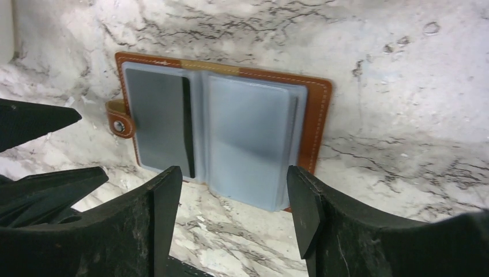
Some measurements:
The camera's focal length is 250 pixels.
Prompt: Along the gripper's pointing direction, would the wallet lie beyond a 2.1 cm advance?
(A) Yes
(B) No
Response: (A) Yes

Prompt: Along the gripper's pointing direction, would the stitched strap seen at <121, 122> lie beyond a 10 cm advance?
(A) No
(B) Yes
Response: (A) No

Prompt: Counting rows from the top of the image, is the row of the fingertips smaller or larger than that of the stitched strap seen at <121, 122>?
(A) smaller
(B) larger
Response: (B) larger

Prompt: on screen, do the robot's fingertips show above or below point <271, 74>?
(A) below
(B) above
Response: (A) below

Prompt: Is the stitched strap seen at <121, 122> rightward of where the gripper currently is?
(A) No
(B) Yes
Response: (A) No

